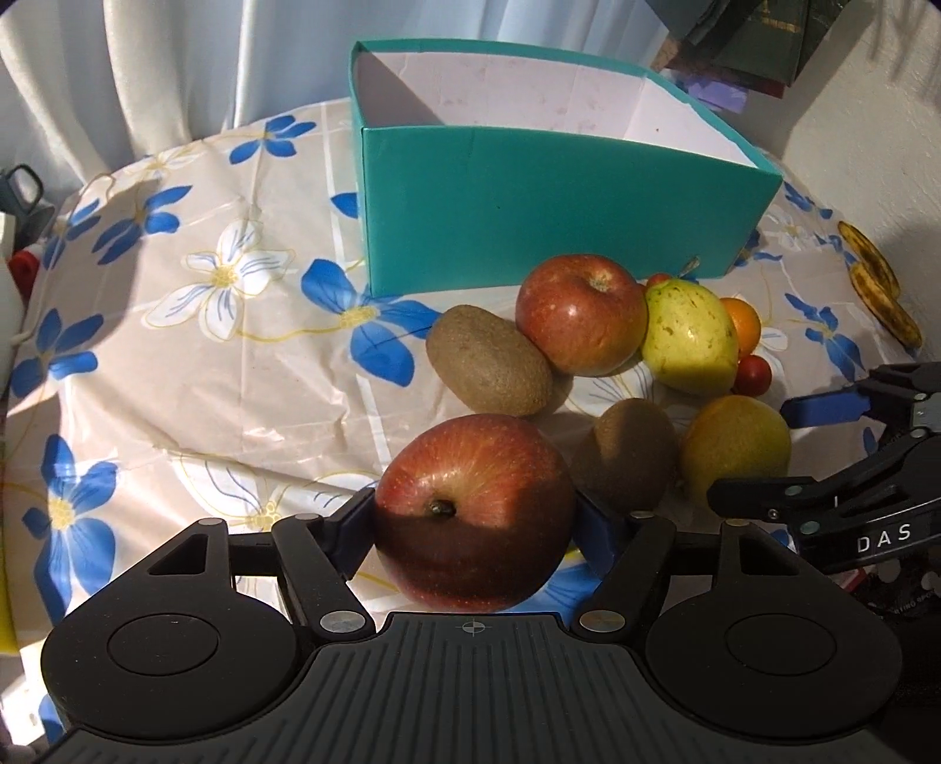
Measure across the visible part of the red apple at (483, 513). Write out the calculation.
True size ≈ 5.8 cm
Endpoints: (374, 513), (573, 513)
Size in pixels = 573 − 374 = 199 px
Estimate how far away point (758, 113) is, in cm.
51.9
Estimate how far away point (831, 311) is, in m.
0.33
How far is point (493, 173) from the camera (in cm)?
19.8
